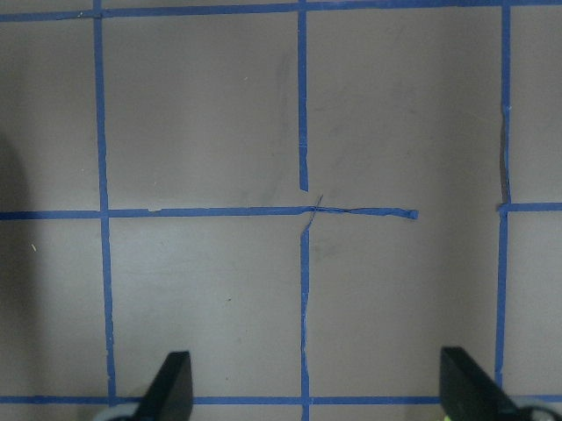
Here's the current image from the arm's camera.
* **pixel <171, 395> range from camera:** 121 millimeters.
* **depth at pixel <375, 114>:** 480 millimeters.
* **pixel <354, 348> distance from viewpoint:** 502 millimeters.
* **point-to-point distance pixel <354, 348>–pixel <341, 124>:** 273 millimeters.
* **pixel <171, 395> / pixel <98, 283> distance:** 429 millimeters.
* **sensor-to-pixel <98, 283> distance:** 503 millimeters.
